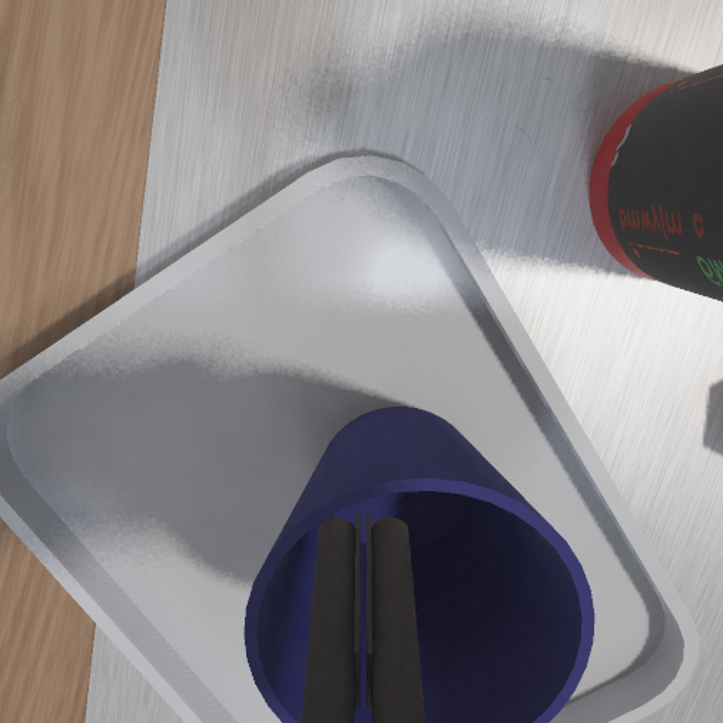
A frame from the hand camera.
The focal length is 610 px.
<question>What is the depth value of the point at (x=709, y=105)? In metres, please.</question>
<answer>Its depth is about 0.134 meters.</answer>
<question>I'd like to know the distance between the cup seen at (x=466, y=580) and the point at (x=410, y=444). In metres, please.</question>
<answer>Straight line: 0.065 meters.</answer>
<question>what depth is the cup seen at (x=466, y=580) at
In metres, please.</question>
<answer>It's roughly 0.196 meters from the lens.</answer>
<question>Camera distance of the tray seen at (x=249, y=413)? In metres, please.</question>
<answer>0.209 meters.</answer>
